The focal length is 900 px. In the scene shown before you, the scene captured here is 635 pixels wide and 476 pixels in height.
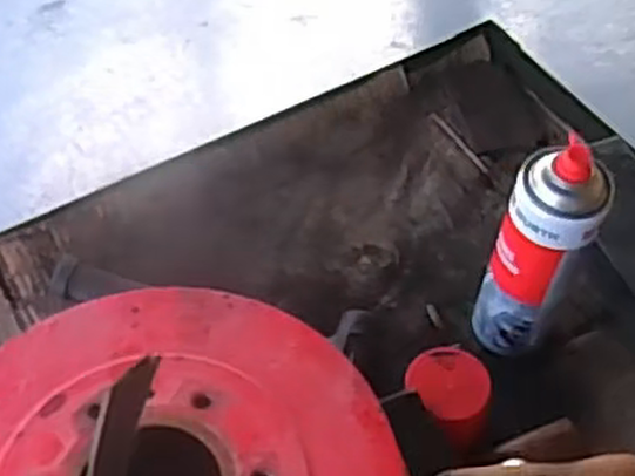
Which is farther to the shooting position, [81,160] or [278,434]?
[81,160]

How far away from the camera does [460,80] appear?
3.069 feet

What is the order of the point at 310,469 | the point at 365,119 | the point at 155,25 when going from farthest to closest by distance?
the point at 155,25 → the point at 365,119 → the point at 310,469

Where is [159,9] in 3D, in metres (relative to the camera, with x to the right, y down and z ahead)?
(-0.386, -0.555, 2.183)

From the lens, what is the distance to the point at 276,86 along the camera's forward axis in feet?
6.62

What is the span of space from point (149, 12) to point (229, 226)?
4.928 ft

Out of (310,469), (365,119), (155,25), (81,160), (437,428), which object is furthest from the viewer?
(155,25)

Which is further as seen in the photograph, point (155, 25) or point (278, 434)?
point (155, 25)

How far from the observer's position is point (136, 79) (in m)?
2.04

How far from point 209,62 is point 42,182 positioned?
18.29 inches

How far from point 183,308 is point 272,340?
0.07 metres

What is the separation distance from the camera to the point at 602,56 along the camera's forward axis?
2.13 metres

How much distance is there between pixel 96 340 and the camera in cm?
63.7

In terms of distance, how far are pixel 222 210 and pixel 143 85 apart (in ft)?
4.22

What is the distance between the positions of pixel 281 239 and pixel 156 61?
4.459 feet

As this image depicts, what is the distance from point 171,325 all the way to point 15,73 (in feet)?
5.19

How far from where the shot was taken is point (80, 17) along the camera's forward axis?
216.8 centimetres

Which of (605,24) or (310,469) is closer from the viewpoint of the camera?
(310,469)

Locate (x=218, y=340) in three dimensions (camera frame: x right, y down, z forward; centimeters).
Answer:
(-6.9, 7.2, 63.4)

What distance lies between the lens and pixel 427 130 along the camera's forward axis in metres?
0.90

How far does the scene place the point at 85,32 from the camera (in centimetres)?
213.7

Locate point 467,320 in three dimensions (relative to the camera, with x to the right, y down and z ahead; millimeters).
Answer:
(129, 71, 776)

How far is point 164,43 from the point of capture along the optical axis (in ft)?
6.89
